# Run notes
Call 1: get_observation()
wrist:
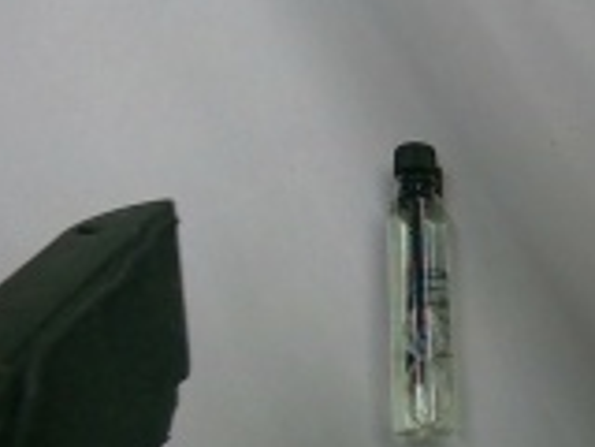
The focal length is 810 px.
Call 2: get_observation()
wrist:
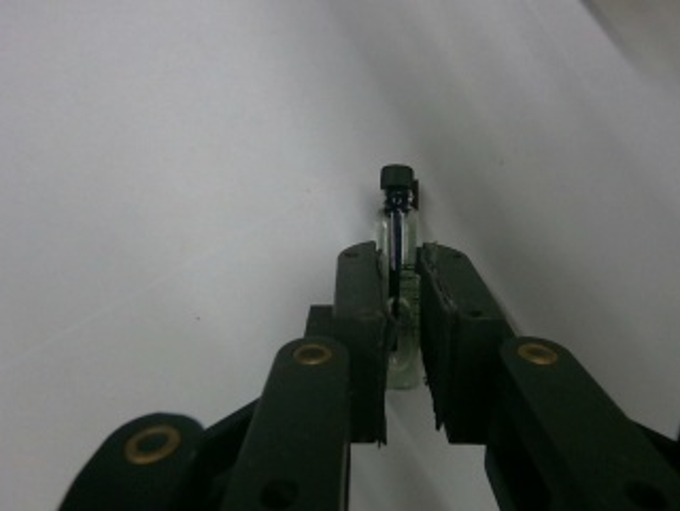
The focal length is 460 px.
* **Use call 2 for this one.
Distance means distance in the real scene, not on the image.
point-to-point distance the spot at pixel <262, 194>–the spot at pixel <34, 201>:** 2 inches
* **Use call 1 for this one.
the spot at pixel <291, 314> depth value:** 6 inches
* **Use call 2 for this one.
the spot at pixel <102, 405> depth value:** 4 inches
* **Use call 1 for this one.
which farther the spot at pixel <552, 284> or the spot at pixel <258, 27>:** The spot at pixel <258, 27>
